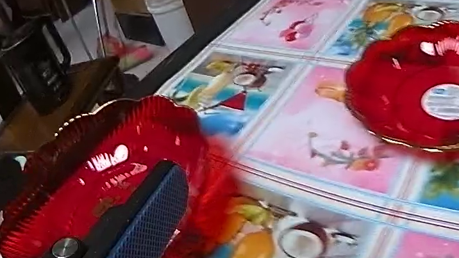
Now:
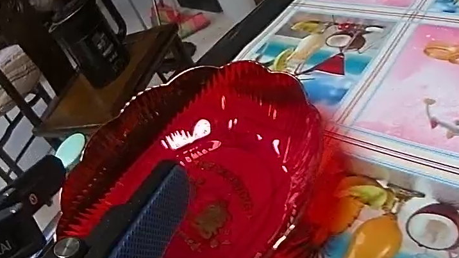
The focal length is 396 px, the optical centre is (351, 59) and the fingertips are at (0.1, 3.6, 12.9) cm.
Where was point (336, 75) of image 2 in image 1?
[237, 110]
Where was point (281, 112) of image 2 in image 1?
[185, 141]
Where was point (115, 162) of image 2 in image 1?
[48, 180]
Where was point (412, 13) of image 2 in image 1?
[310, 55]
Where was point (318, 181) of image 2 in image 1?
[211, 200]
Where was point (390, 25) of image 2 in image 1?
[289, 66]
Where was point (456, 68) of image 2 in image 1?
[340, 106]
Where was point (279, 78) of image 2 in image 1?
[186, 112]
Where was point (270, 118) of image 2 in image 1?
[175, 146]
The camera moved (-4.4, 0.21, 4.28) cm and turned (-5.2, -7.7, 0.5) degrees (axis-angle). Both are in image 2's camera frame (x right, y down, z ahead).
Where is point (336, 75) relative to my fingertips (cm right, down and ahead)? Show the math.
In image 1: (237, 110)
Lens distortion: too large to triangulate
Depth ≈ 32.7 cm
Right of the camera = (x - centre x) * depth / focal length = (336 - 351) * 32.7 / 396 = -1.2 cm
Down from the camera = (y - centre y) * depth / focal length = (75 - 59) * 32.7 / 396 = 1.3 cm
From the fingertips = (right, down, depth) - fingertips = (-1.2, 1.3, 32.7) - (0.1, 3.6, 12.9) = (-1.3, -2.3, 19.8) cm
If I closed now, would that point be between the fingertips? no
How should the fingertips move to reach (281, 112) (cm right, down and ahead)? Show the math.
In image 1: (185, 141)
Lens distortion: too large to triangulate
Depth ≈ 27.9 cm
Right of the camera = (x - centre x) * depth / focal length = (281 - 351) * 27.9 / 396 = -4.9 cm
Down from the camera = (y - centre y) * depth / focal length = (112 - 59) * 27.9 / 396 = 3.7 cm
From the fingertips = (right, down, depth) - fingertips = (-4.9, 3.7, 27.9) - (0.1, 3.6, 12.9) = (-5.0, 0.1, 15.0) cm
If I closed now, would that point be between the fingertips? no
